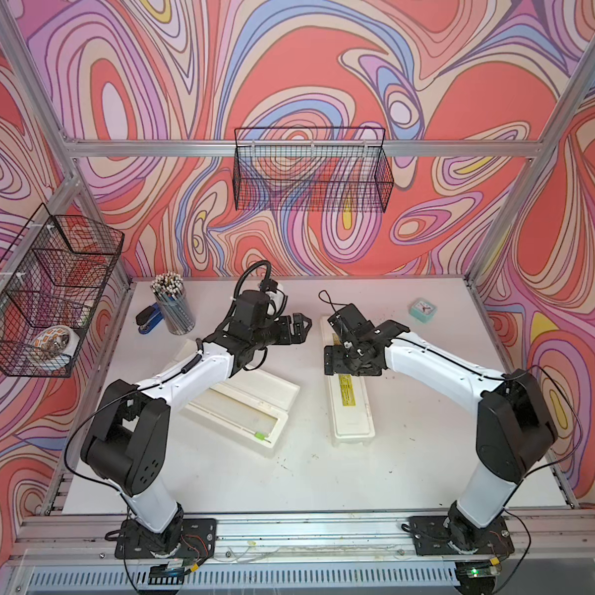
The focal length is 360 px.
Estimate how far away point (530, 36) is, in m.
0.755
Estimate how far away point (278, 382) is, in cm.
89.7
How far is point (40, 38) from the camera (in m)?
0.742
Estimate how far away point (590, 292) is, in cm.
78.6
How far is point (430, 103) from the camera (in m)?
0.861
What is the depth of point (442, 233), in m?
1.140
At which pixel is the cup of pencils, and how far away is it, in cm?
(169, 288), 95.3 cm
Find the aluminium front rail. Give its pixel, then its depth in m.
(317, 556), 0.736 m
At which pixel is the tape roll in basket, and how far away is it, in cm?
(55, 339), 74.3 cm
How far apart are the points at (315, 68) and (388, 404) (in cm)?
81.3
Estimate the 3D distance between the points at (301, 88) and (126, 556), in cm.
107.0
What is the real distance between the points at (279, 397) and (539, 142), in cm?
90.2
